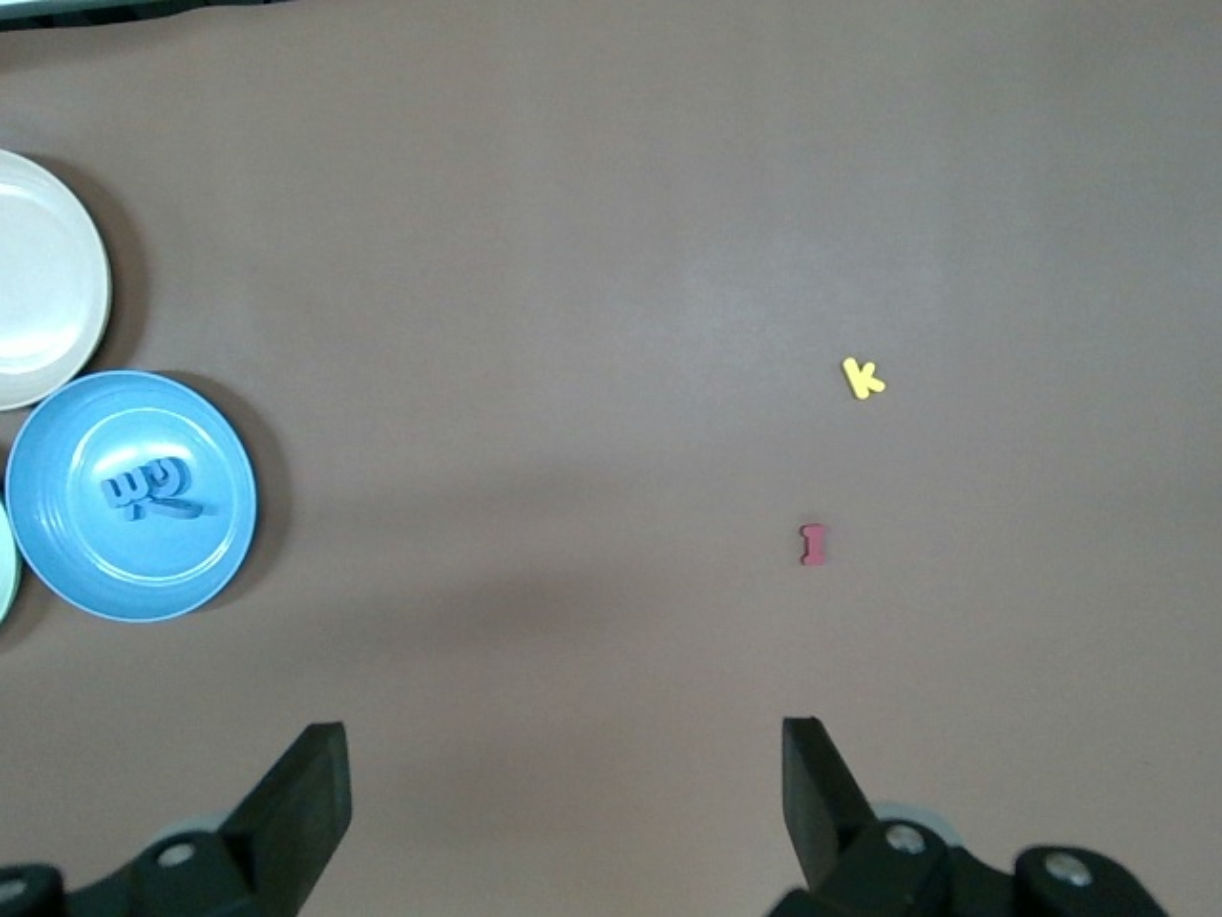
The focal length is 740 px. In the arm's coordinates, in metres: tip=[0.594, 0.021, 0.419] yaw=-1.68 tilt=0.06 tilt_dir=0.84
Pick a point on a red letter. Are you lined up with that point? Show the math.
Red letter: pixel (816, 547)
Going straight down, the gripper lands at: (624, 494)
Offset right in the picture ≈ 0.151 m
Offset up in the picture ≈ -0.043 m
Picture right, in the arm's axes = (cos(yaw), sin(yaw)) = (cos(-1.68), sin(-1.68)) = (-0.109, -0.994)
Picture up, in the arm's axes = (-sin(yaw), cos(yaw)) = (0.994, -0.109)
Move = offset right × picture right + offset up × picture up = 0.151 × (-0.109, -0.994) + (-0.043) × (0.994, -0.109) = (-0.059, -0.145) m
Goal = tip + move = (0.594, 0.021) + (-0.059, -0.145) = (0.535, -0.124) m
Length of the move = √((-0.059)² + (-0.145)²) = 0.157 m
Lined up (within 0.02 m)? 0.157 ≥ 0.02, so no
